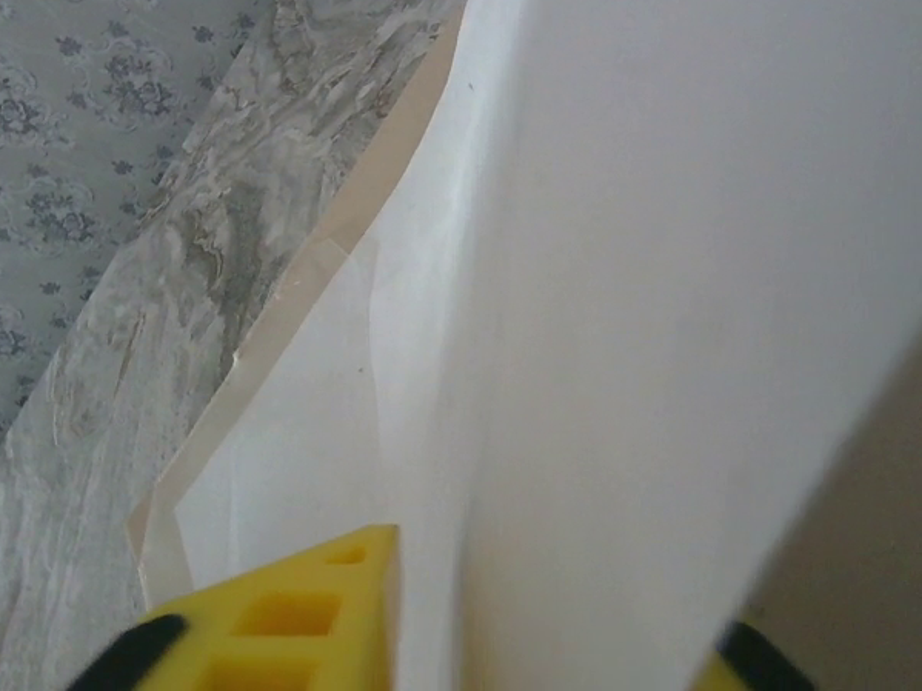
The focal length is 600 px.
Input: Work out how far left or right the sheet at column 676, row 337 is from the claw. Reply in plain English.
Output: For the fingers to line up with the sheet at column 676, row 337, the hand should shift 53 mm right.
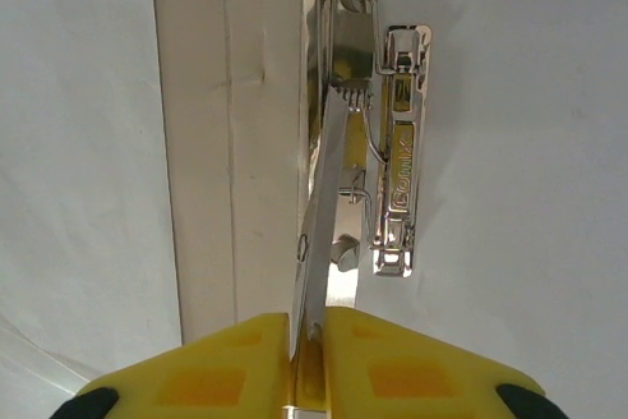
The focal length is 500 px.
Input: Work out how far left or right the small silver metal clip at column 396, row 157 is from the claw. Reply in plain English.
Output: For the fingers to line up with the small silver metal clip at column 396, row 157, the hand should shift 24 mm right.
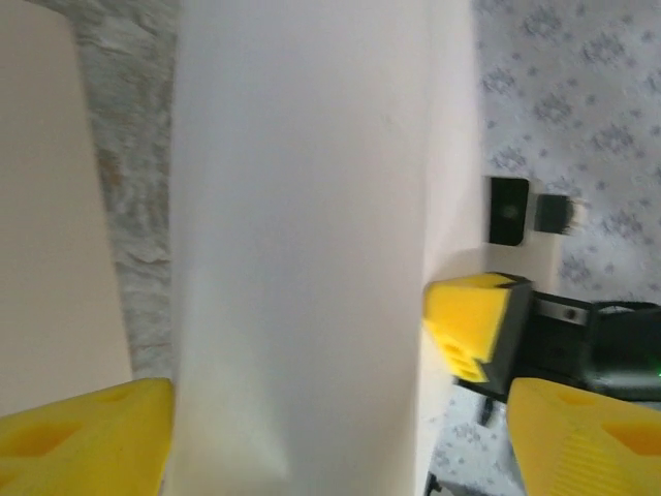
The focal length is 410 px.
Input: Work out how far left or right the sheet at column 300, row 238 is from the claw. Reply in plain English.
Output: For the fingers to line up with the sheet at column 300, row 238, the hand should shift 10 mm left.
